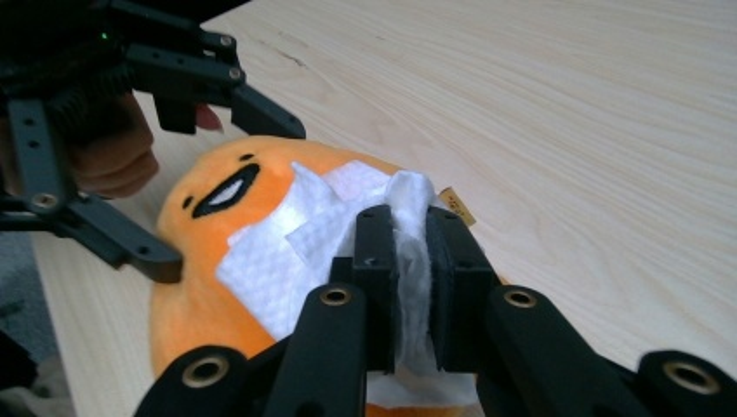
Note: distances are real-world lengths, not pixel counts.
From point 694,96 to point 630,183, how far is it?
0.344 feet

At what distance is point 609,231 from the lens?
20.8 cm

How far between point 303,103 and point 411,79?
0.315ft

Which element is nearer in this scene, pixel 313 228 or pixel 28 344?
pixel 313 228

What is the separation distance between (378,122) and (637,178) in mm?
177

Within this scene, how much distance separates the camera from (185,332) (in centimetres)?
9.8

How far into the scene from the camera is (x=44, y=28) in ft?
0.49

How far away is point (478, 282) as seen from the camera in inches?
2.82

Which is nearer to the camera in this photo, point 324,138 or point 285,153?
point 285,153

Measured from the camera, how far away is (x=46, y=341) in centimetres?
100.2

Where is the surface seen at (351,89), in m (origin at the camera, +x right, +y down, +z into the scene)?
(-0.014, -0.104, 0.331)

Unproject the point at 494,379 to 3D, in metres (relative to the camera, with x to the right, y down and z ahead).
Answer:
(0.022, 0.030, 0.067)

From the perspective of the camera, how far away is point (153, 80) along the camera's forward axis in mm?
166

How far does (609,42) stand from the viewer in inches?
12.69

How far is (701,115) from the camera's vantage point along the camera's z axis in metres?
0.25

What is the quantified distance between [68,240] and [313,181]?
0.807ft

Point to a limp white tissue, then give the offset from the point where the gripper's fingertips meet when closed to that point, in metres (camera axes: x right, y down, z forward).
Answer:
(287, 252), offset (-0.030, 0.005, -0.014)

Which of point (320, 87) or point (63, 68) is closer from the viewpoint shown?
point (63, 68)
